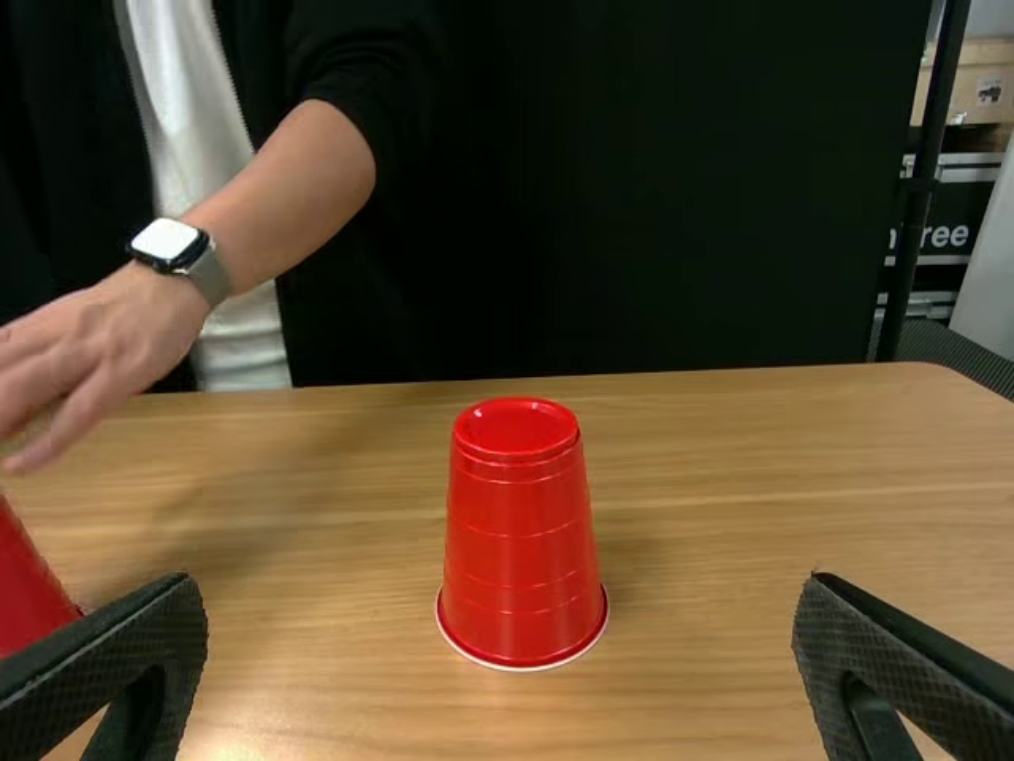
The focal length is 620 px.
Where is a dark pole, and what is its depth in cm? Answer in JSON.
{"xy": [938, 86], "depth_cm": 95.5}
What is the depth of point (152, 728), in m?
0.082
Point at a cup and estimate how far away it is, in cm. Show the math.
Position in the image: (523, 606)
Endpoints: (522, 398), (522, 669)
Size in pixels = 669 - 398 = 271 px
Physical size ≈ 13.6 cm
Distance from the camera = focal length · physical size / size in pixels = 620 · 13.6 / 271 = 31.1 cm
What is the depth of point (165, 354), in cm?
35.7
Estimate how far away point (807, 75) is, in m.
0.796
